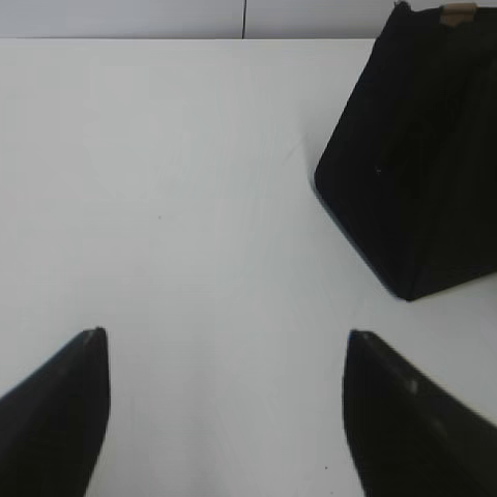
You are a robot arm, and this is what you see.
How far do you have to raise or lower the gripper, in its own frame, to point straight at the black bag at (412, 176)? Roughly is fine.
down by 1 in
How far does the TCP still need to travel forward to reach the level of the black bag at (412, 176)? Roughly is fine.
10 in
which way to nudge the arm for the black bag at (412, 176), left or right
right
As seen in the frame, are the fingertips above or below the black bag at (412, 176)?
below
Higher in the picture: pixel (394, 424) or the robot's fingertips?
the robot's fingertips
